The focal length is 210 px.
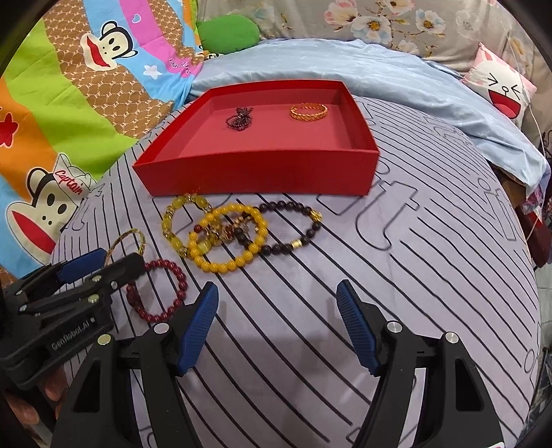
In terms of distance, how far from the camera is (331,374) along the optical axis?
11.1 centimetres

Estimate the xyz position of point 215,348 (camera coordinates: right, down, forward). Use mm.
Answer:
(-42, 81, 128)

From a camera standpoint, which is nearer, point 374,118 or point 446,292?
point 446,292

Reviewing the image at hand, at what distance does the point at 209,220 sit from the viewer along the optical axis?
0.583 ft

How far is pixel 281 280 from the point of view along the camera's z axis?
0.15m

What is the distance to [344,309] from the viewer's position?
0.337 ft

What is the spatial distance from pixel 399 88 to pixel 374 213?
395 mm

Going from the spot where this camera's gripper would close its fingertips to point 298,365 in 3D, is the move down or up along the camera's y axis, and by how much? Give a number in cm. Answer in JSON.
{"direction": "down", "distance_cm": 4.9}

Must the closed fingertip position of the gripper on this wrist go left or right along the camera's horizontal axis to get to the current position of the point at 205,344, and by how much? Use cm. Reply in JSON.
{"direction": "left", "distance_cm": 5.1}

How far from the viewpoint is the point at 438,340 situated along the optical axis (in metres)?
0.06

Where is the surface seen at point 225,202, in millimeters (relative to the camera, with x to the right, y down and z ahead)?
(-51, -29, 204)

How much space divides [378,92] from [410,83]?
13.5cm

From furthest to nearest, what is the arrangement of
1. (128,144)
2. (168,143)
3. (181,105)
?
1. (181,105)
2. (128,144)
3. (168,143)

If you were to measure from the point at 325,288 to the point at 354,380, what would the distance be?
70 millimetres

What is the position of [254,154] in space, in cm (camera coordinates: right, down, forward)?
(-1.8, -6.2, 16.3)

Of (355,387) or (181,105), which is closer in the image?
(355,387)

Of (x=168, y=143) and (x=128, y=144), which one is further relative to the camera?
(x=128, y=144)

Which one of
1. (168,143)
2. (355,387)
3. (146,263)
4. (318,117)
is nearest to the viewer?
(355,387)

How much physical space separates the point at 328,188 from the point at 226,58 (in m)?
0.81

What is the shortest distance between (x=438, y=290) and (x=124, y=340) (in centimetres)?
20.3

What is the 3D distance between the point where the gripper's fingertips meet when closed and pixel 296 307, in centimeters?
2.3

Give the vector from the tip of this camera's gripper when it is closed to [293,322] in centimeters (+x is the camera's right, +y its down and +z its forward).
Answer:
(1.0, 2.5, 0.6)

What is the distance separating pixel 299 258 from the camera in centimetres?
16.3

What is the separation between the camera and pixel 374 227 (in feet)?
0.56

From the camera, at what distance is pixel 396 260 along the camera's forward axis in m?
0.15

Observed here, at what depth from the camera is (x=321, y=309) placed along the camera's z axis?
0.14 metres

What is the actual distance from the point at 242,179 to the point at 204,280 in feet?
0.31
